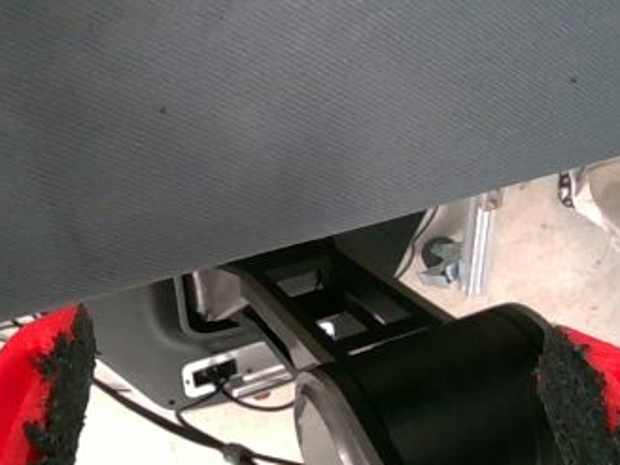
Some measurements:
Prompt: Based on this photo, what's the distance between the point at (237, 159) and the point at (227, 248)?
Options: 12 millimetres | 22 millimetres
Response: 22 millimetres

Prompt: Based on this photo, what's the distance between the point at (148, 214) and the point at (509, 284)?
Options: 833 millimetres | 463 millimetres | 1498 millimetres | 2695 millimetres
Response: 1498 millimetres

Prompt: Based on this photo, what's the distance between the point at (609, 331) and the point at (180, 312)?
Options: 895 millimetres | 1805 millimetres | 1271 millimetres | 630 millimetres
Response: 1271 millimetres

